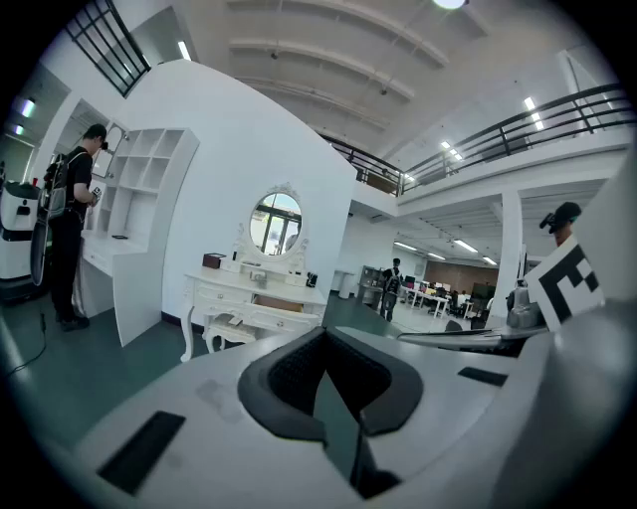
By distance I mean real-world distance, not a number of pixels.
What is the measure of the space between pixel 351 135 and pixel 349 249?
3830 millimetres

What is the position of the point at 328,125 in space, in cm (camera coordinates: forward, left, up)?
(399.5, -24.5, 419.5)

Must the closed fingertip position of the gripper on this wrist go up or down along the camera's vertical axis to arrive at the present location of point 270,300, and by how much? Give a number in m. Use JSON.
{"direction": "down", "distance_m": 0.252}

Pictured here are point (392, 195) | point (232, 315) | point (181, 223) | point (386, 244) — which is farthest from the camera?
point (386, 244)

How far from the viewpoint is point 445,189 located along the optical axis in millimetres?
2097

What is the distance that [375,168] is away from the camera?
331.0cm

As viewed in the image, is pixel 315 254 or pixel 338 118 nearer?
pixel 315 254

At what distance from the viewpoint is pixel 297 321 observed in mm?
742

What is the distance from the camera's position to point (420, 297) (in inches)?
206.92

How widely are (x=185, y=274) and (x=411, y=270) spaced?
5748mm

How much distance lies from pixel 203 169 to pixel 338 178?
4.381 feet

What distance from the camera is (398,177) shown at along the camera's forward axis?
3.353 m

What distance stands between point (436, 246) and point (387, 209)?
2831 mm

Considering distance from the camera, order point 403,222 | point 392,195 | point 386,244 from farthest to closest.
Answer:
point 386,244, point 403,222, point 392,195

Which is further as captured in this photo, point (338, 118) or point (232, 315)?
point (338, 118)

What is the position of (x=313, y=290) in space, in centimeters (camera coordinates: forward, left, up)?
(119.3, 6.7, -29.0)

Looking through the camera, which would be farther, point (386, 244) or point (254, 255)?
point (386, 244)

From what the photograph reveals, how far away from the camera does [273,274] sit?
122.9 centimetres

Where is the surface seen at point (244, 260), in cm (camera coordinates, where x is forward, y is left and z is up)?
(120.1, 65.5, -5.2)

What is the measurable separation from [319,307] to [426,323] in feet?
13.823

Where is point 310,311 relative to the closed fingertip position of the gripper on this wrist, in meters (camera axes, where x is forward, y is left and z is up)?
(0.877, 0.085, -0.334)

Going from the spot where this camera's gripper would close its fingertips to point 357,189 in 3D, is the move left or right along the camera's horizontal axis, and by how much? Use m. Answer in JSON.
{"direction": "right", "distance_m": 0.756}

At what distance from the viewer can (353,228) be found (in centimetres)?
401.2

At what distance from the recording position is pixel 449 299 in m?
4.778

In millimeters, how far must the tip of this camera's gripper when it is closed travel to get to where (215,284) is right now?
979

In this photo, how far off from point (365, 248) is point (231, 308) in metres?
3.823

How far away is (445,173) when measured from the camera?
215.1 centimetres
